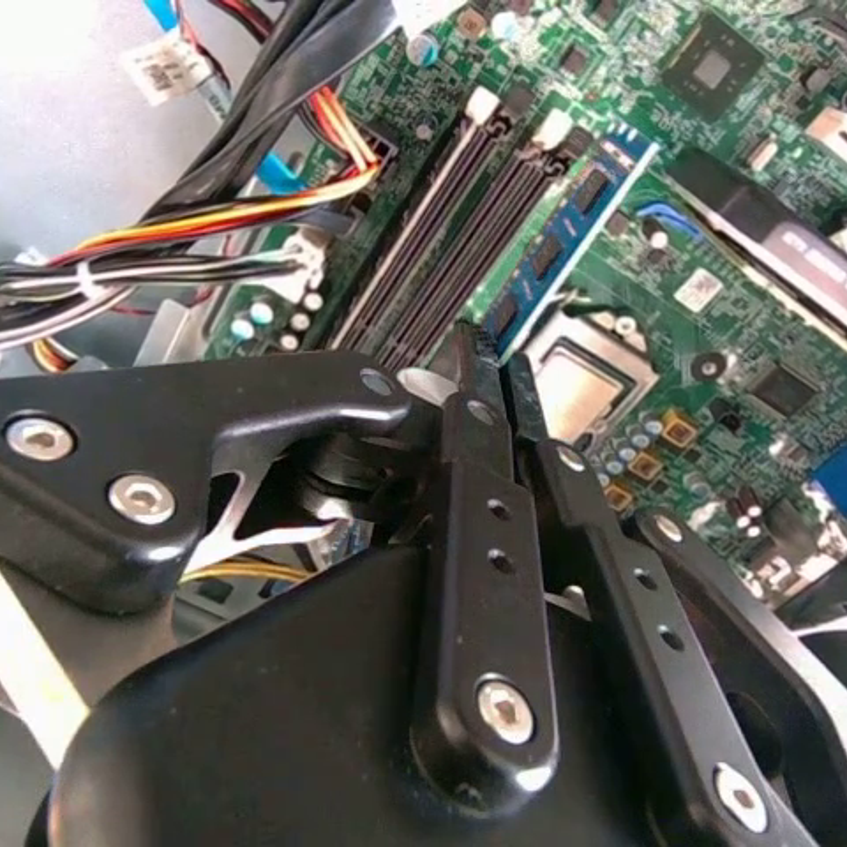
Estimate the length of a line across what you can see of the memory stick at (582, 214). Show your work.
Actual size ~ 5.6 cm
Edges: (495, 340), (638, 134)
Apparent size = sqrt((638 - 495)**2 + (340 - 134)**2) = 251 px
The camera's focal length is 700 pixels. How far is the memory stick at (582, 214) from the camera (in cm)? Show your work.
Depth = focal length * actual size / apparent size = 700 * 5.6 / 251 = 15.6 cm
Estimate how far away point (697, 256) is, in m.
0.230
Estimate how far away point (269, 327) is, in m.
0.242
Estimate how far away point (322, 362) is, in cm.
11.6
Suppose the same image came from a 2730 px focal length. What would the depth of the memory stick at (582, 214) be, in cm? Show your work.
Depth = focal length * actual size / apparent size = 2730 * 5.6 / 251 = 60.9 cm
